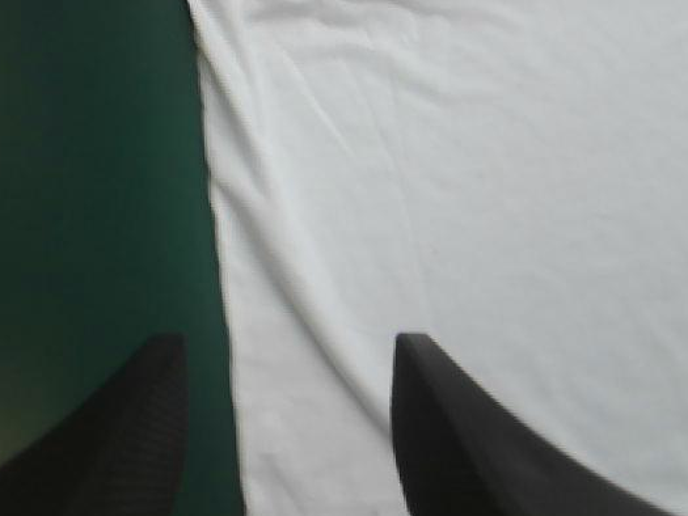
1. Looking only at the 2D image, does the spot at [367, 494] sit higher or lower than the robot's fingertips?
Lower.
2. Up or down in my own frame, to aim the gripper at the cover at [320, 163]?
Down.
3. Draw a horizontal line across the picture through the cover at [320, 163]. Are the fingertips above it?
No.
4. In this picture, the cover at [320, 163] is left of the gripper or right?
Right.
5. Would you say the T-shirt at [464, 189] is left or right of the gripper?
Right.
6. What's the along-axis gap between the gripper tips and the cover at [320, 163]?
25cm.
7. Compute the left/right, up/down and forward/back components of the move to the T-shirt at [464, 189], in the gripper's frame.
Right 10cm, down 5cm, forward 25cm.
